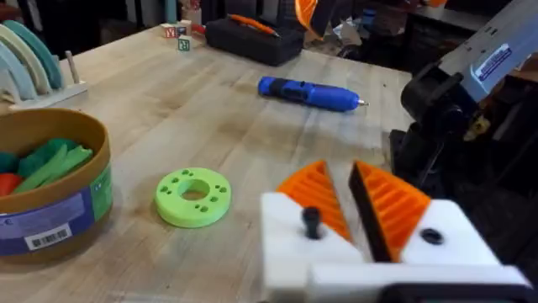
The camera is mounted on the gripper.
What's the blue screwdriver's width?
About 4.7 cm, judging by the image.
length the blue screwdriver please
Maybe 24.0 cm.
Compare the depth of the dark screw and the blue screwdriver; which is closer to the camera?
That's the dark screw.
Which sits in front relative to the camera, the tan bucket or the black case?
Closer: the tan bucket
